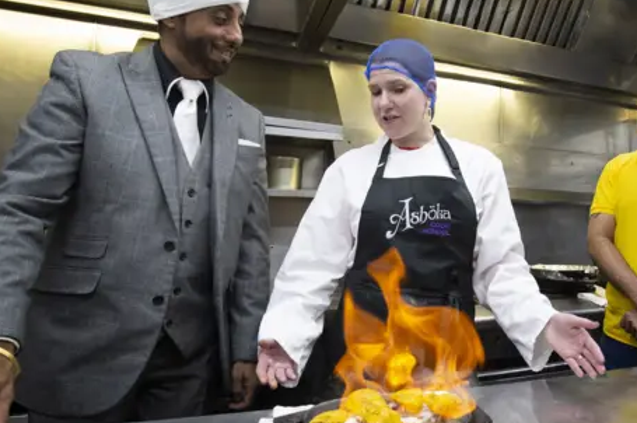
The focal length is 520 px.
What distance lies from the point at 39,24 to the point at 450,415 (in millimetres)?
2614

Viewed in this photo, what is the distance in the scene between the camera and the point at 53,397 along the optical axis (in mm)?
1339

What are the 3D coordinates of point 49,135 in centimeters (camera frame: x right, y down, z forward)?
(-67, -19, 136)

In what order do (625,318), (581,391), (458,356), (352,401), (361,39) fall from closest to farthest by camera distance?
(352,401) → (581,391) → (458,356) → (625,318) → (361,39)

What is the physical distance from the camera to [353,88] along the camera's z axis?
315 cm

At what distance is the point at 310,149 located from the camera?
3012 mm

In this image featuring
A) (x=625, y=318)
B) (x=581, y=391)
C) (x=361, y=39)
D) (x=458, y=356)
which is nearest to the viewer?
(x=581, y=391)

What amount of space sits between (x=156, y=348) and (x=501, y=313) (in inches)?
37.6

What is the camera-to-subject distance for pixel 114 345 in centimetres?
135

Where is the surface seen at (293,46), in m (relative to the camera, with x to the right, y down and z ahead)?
(-0.13, -0.91, 2.95)

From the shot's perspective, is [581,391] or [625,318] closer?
[581,391]

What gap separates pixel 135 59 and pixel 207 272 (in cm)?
65

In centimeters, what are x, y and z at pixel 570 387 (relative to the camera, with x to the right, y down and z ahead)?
(67, 46, 131)

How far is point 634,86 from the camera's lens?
3.60 meters

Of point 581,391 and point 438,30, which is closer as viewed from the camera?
point 581,391

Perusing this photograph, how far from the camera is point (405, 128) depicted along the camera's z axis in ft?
5.19

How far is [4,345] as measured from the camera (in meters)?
1.03

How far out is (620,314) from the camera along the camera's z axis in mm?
1947

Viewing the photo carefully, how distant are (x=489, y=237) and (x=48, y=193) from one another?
1.19 m

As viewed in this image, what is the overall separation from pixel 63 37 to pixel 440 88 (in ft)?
7.04

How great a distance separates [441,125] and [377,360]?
228 centimetres

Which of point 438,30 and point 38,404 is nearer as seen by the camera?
point 38,404

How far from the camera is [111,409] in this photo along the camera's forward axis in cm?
134
